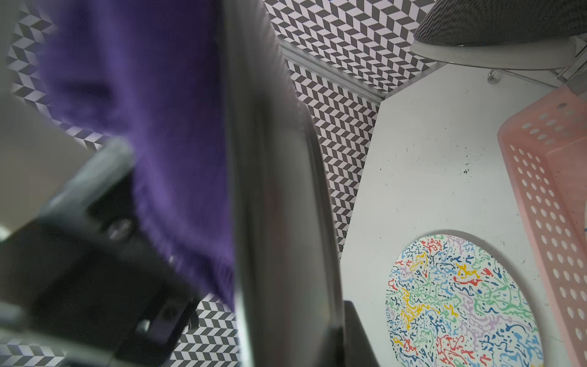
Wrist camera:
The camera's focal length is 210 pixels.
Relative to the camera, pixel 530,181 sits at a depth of 22.8 centimetres.
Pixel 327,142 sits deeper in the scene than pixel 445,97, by 28.2 centimetres.
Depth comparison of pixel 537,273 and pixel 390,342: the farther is pixel 390,342.
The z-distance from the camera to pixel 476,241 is 31.2 centimetres.
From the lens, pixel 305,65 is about 65.5 centimetres away.
